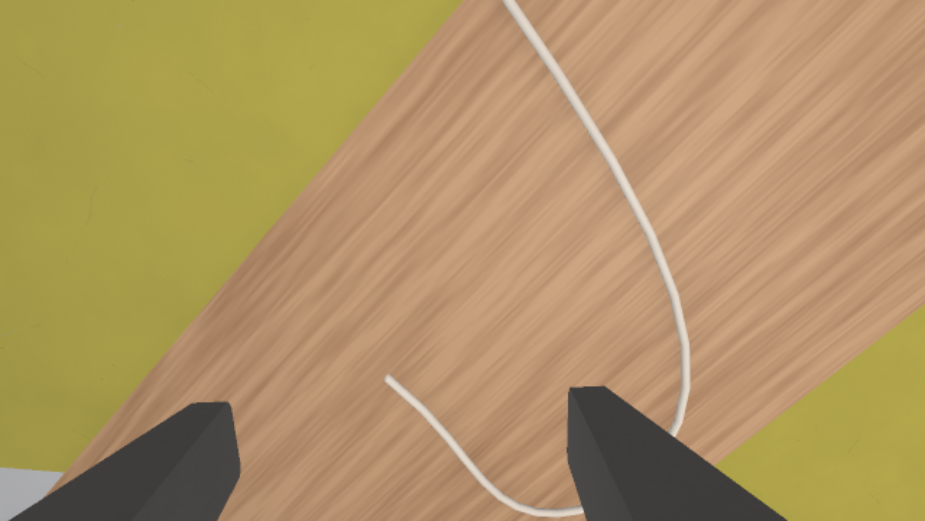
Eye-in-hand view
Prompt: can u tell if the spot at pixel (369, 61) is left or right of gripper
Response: Left

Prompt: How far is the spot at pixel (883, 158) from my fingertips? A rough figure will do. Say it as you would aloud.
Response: Twenty-nine centimetres

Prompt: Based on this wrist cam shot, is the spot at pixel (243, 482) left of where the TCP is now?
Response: Yes

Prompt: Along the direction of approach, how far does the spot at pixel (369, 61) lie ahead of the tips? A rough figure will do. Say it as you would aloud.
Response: Nineteen centimetres

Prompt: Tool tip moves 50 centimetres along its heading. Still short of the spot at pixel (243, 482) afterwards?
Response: No

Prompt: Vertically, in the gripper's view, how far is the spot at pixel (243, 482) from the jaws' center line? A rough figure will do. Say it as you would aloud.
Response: Down by sixteen centimetres

